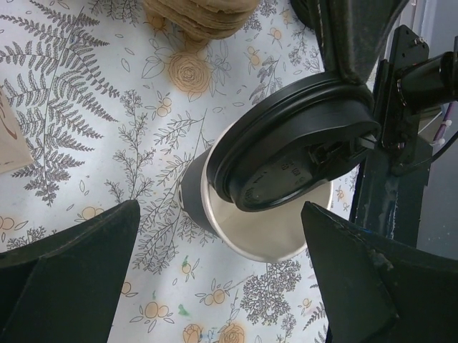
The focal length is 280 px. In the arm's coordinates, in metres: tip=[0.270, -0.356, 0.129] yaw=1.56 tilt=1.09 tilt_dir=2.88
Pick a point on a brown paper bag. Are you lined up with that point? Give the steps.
Brown paper bag: at (15, 153)
Going straight down, the gripper lands at: (220, 207)
Error right in the picture ≈ -0.109 m
Error up in the picture ≈ 0.035 m
Picture right, in the arm's axes = (cos(yaw), sin(yaw)) = (cos(1.56), sin(1.56)) = (0.011, 1.000)
Picture up, in the arm's axes = (-sin(yaw), cos(yaw)) = (-1.000, 0.011)
Move = error right × picture right + error up × picture up = -0.109 × (0.011, 1.000) + 0.035 × (-1.000, 0.011) = (-0.036, -0.109) m
New position = tip + move = (0.270, -0.356) + (-0.036, -0.109) = (0.234, -0.465) m
Distance to move = √((-0.036)² + (-0.109)²) = 0.115 m
Lined up (within 0.02 m)? 0.115 ≥ 0.02, so no
